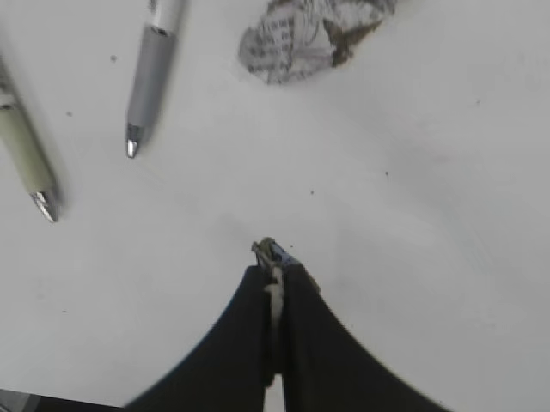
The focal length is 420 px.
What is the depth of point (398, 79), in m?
0.172
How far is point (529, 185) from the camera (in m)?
0.180
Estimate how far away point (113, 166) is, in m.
0.200
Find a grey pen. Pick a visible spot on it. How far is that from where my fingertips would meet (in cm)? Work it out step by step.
Where the fingertips would meet: at (272, 278), depth ≈ 12.1 cm
Grey pen: at (161, 29), depth ≈ 16.8 cm
Ahead = object depth - fingertip depth = 16.8 - 12.1 = 4.7 cm
Right of the fingertips ≈ -4.5 cm
Down from the fingertips ≈ -8.9 cm
Total distance = √(ahead² + right² + down²) = √(4.7² + (-4.5)² + (-8.9)²) = 11.0 cm
